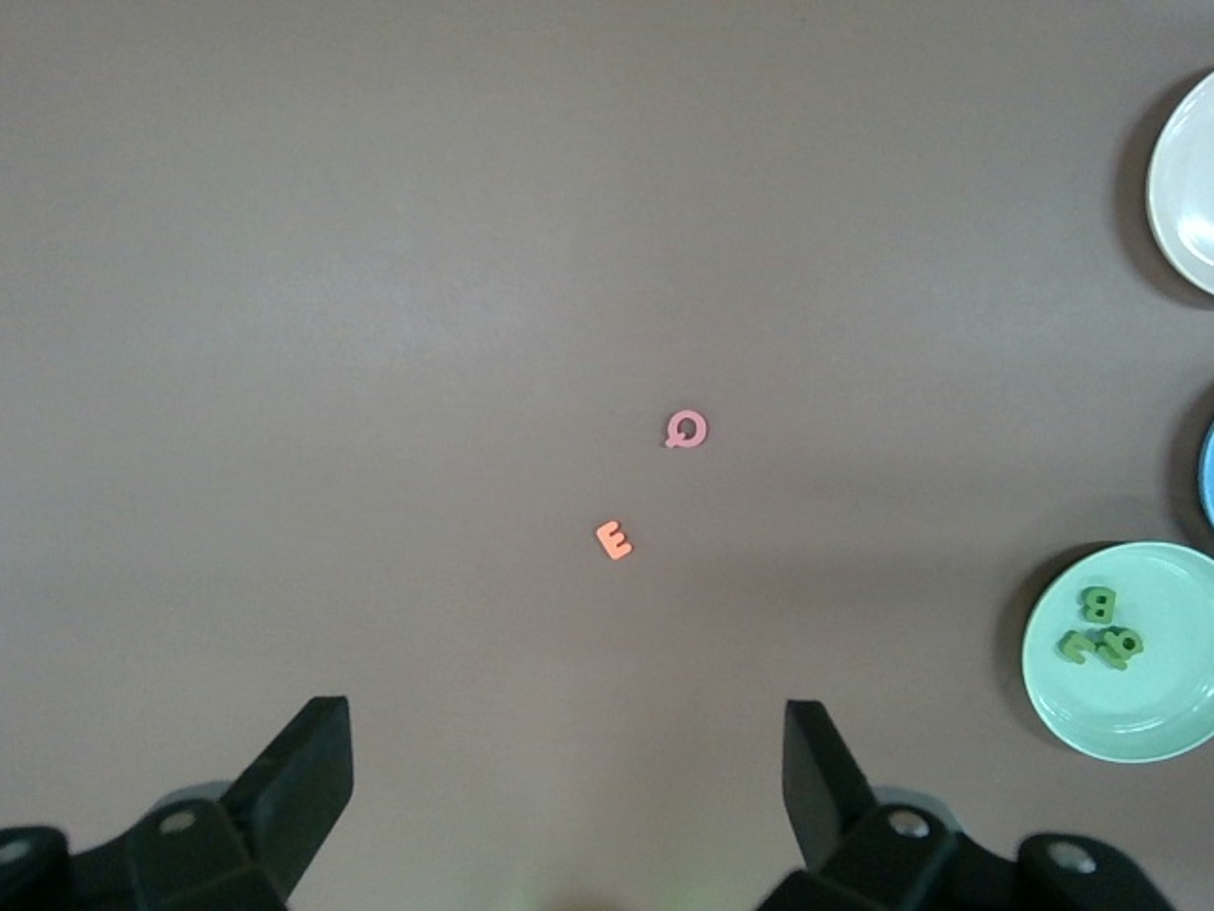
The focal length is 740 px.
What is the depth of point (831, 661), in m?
0.669
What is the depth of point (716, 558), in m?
0.661
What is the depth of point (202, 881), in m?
0.088
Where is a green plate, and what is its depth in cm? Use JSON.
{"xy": [1144, 712], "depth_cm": 66.1}
